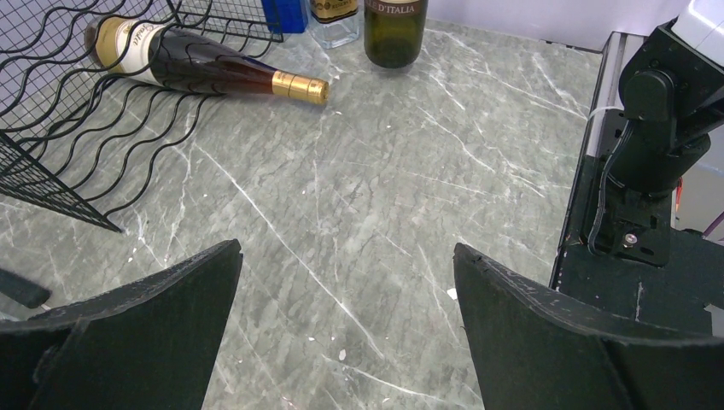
lateral correction for the dark wine bottle near 197,66 = left by 7.7 inches
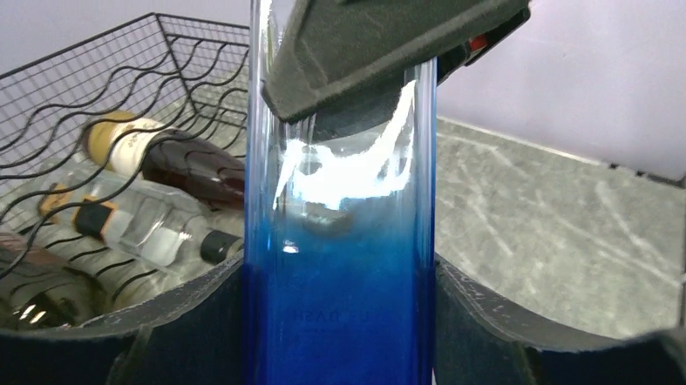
lateral correction for the gold cap = left by 11.2 inches
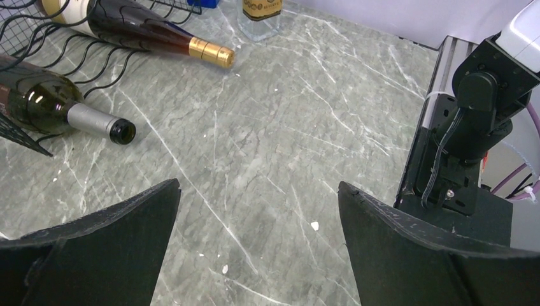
lateral correction for the bottle near 42,99 = left by 9.6 inches
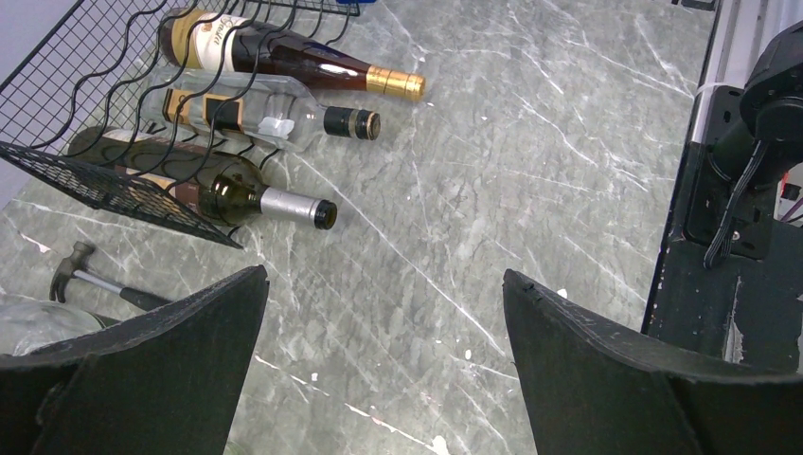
lateral correction for the gold cap near 402,84 = right by 0.2 inches
